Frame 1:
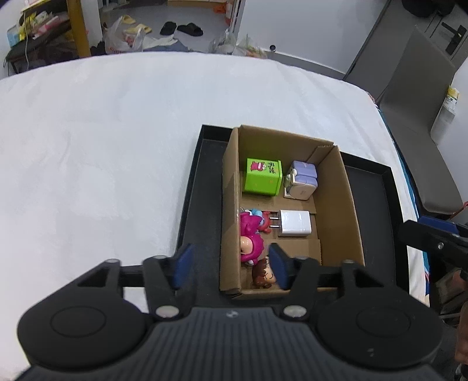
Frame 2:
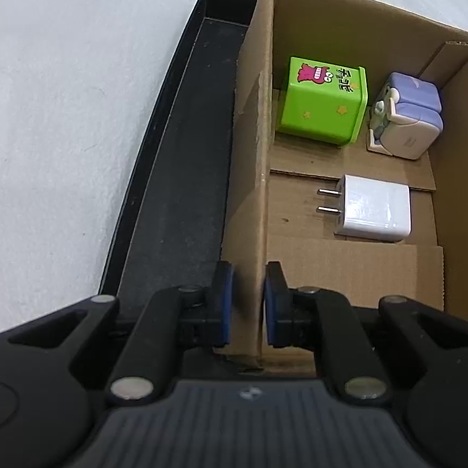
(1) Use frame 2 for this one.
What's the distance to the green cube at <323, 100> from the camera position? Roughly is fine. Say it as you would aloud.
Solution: twenty-four centimetres
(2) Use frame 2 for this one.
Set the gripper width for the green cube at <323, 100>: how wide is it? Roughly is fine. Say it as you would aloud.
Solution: five centimetres
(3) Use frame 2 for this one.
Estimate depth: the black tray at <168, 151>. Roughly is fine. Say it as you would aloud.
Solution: twenty-six centimetres
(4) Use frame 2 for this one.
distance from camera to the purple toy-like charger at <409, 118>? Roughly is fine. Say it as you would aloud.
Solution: twenty-five centimetres
